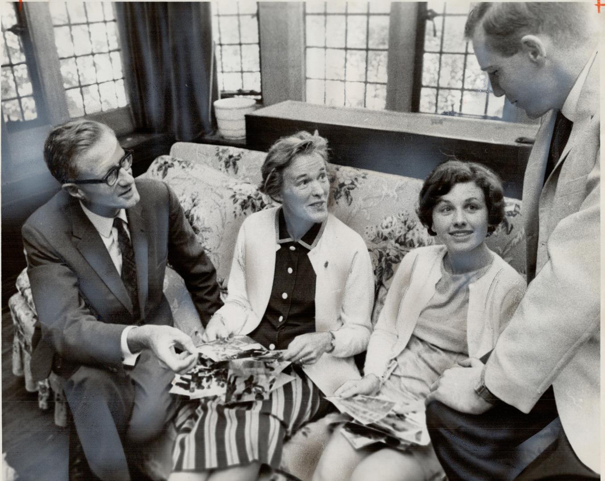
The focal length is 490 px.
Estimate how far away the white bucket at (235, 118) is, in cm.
175.4
